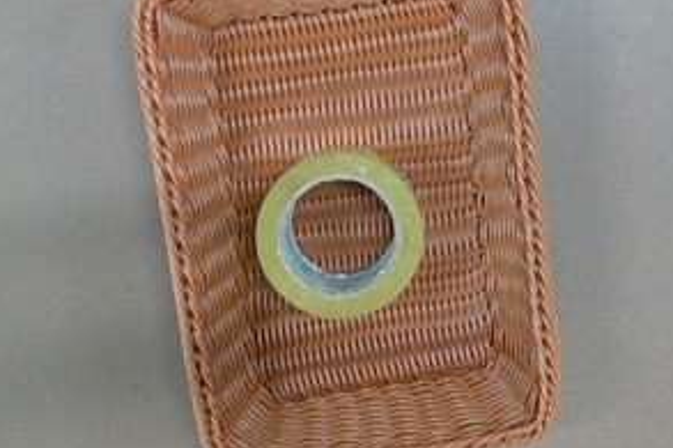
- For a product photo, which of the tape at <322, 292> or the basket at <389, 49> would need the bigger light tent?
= the basket
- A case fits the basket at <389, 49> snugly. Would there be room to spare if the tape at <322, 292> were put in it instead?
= yes
